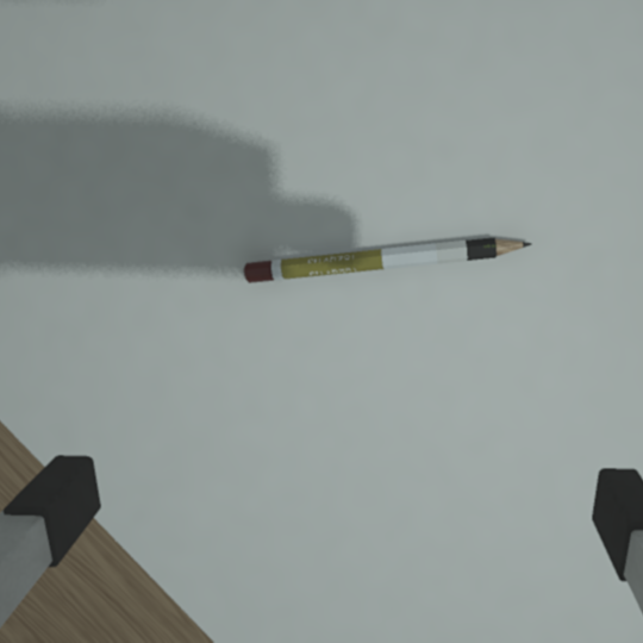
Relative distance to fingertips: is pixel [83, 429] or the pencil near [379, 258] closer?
The pencil near [379, 258]
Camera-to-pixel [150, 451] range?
0.297 m
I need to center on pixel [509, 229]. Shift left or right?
Right
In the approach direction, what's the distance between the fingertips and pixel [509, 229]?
0.154 m
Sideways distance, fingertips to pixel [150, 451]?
Left 0.111 m
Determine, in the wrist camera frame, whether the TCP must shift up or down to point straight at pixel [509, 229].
Up
